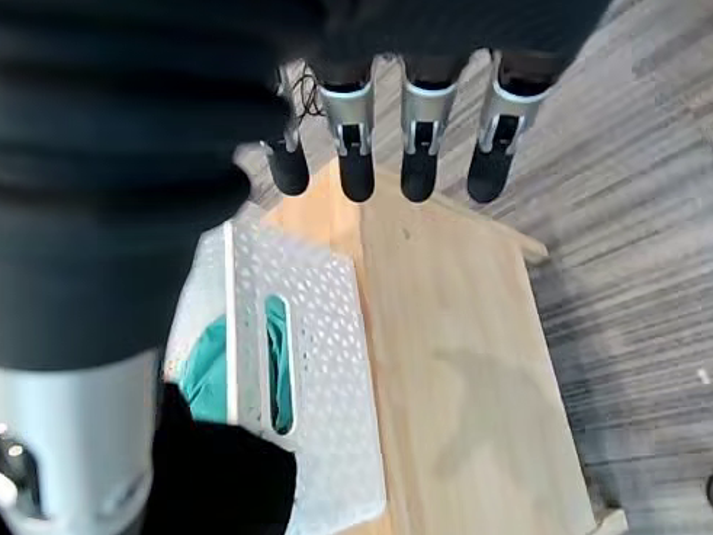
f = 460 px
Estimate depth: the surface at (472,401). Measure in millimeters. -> 471 mm.
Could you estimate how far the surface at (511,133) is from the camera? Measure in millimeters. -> 138 mm.
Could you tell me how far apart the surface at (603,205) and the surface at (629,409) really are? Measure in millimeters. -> 313 mm.
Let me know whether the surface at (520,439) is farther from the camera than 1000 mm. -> No.
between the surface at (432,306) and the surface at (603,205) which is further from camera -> The surface at (603,205).
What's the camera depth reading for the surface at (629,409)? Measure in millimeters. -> 659 mm.
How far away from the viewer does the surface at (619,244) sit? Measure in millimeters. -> 714 mm.
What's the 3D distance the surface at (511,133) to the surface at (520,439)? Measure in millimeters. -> 458 mm.
